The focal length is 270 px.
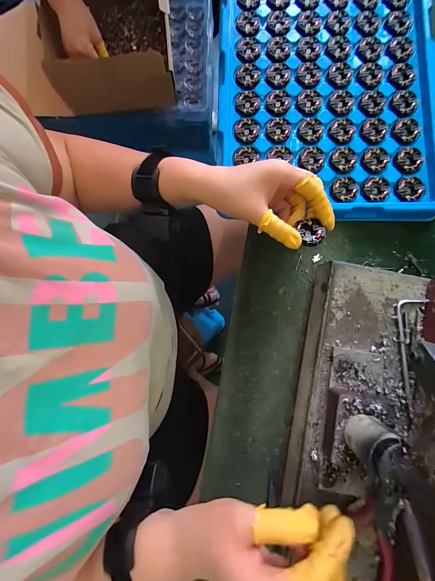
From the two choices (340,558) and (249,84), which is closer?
(340,558)

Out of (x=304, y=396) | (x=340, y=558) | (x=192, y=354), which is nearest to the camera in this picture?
(x=340, y=558)

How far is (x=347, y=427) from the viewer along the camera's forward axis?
0.247 meters

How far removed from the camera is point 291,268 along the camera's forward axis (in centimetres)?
32.9

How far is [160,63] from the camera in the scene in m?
0.377

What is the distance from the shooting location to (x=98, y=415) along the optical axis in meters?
0.222

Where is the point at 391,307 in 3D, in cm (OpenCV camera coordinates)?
(18.1, 1.6, 28.3)

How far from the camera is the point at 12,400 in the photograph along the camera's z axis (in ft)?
0.568

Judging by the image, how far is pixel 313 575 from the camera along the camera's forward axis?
20.2 cm

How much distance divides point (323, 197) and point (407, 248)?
0.530 feet

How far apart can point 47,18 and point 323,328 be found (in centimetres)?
67.5

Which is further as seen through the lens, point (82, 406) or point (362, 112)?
point (362, 112)

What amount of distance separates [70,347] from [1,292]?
63mm

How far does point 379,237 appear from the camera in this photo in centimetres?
33.4

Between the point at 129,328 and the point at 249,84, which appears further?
the point at 249,84

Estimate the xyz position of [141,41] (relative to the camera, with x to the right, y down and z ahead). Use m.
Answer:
(-0.149, -0.489, 0.470)

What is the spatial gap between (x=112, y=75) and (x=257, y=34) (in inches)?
9.07

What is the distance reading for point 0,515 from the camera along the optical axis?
17.0 centimetres

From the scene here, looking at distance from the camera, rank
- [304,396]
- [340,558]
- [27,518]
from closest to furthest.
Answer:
[27,518] < [340,558] < [304,396]

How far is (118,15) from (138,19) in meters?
0.037

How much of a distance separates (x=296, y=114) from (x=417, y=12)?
8.58 inches

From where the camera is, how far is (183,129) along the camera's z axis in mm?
543

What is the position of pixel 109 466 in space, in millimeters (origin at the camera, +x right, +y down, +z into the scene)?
(-87, 138, 224)
